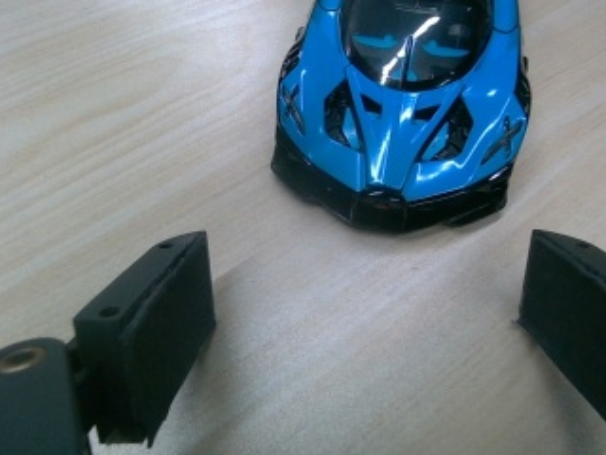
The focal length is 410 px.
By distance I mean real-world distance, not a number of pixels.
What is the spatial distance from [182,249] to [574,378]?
77 mm

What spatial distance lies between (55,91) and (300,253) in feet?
0.352

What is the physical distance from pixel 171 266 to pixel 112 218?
0.186ft

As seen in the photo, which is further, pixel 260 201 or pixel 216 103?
pixel 216 103

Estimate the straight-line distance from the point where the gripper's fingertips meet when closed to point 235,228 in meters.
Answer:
0.036

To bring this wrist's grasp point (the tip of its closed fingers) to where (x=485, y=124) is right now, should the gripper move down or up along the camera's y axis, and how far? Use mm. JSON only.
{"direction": "up", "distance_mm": 35}

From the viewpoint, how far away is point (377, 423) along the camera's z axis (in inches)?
3.58

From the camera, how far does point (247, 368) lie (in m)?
0.099

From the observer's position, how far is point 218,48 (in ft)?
0.512

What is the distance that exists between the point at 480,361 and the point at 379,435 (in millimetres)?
30

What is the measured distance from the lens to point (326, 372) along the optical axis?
0.097 m

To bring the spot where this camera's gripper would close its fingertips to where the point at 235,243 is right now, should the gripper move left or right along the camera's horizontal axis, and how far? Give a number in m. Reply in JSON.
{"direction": "left", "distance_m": 0.035}

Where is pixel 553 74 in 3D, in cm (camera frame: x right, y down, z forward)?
(9.0, -5.5, 14.2)

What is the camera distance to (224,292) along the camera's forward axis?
108 mm

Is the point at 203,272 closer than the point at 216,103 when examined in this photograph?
Yes

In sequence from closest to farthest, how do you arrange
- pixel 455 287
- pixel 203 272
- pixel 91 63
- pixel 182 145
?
pixel 203 272, pixel 455 287, pixel 182 145, pixel 91 63

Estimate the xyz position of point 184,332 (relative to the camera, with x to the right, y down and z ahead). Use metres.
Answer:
(-0.022, 0.019, 0.077)

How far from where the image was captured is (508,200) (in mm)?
118

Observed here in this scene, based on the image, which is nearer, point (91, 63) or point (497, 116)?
point (497, 116)

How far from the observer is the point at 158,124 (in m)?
0.139

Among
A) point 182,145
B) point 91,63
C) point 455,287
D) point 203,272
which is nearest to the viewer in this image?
point 203,272

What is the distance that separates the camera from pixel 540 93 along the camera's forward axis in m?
0.138

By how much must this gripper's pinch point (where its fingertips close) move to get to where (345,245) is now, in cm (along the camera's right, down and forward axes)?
(-0.5, -0.3, 0.0)

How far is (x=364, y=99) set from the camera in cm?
11.2

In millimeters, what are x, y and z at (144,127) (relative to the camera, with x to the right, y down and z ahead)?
(-52, -33, 138)

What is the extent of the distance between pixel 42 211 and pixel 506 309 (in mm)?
132

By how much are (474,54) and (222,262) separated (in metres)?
0.091
